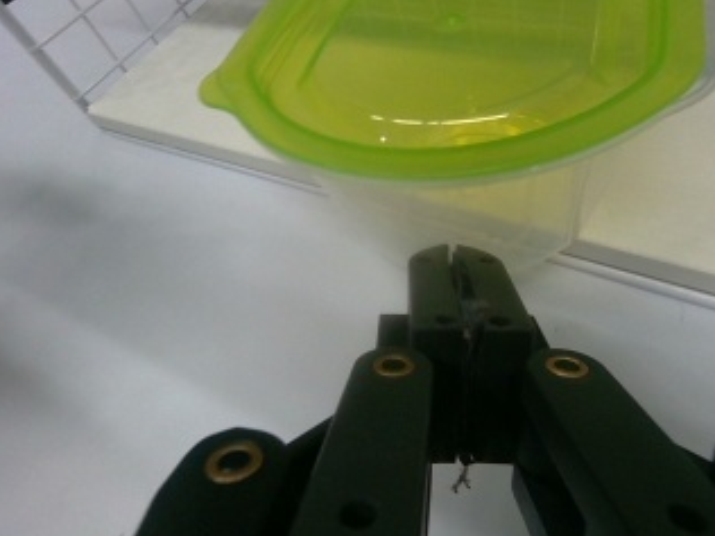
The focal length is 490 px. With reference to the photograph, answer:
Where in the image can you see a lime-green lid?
[455, 98]

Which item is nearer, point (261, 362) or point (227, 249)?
point (261, 362)

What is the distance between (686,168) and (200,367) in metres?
0.167

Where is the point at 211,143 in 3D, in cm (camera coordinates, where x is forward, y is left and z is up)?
(21.1, 6.0, 5.2)

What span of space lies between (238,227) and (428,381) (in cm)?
14.4

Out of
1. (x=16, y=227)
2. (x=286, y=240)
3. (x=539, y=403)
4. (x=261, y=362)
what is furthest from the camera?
(x=16, y=227)

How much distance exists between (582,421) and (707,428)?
8.3 cm

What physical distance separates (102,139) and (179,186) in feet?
0.227

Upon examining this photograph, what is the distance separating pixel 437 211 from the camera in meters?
0.165

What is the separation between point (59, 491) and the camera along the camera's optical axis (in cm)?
15.4

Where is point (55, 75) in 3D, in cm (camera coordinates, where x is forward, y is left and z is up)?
(23.9, 13.9, 8.9)

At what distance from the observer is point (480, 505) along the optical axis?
0.397 ft

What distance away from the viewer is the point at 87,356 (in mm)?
182

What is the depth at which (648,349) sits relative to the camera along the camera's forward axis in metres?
0.130

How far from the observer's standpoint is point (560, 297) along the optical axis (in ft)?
0.479

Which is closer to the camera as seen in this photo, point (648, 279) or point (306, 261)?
point (648, 279)

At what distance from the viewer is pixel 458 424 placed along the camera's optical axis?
0.082 metres

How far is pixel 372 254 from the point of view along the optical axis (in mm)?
174
